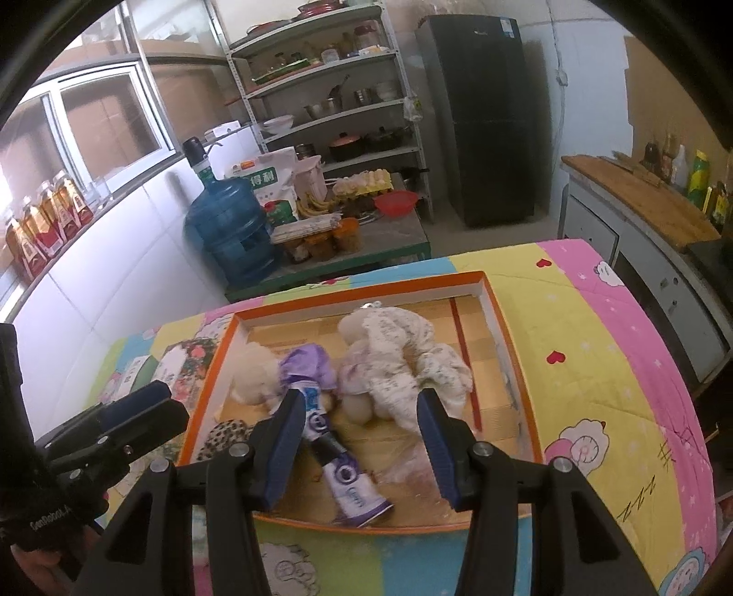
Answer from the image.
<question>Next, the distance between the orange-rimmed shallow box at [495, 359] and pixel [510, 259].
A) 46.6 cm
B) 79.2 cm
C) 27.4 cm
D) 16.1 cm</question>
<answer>D) 16.1 cm</answer>
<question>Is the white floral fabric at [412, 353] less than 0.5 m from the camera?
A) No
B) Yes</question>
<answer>B) Yes</answer>
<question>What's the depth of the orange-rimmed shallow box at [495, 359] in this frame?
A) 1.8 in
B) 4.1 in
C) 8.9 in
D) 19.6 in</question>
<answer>C) 8.9 in</answer>
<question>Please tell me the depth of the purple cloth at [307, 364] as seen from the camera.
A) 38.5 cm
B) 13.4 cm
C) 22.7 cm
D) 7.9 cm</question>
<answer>C) 22.7 cm</answer>
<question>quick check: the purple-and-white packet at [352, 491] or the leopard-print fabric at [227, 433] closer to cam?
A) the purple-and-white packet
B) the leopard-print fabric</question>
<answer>A) the purple-and-white packet</answer>
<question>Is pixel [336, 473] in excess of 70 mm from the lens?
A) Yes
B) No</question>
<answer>A) Yes</answer>
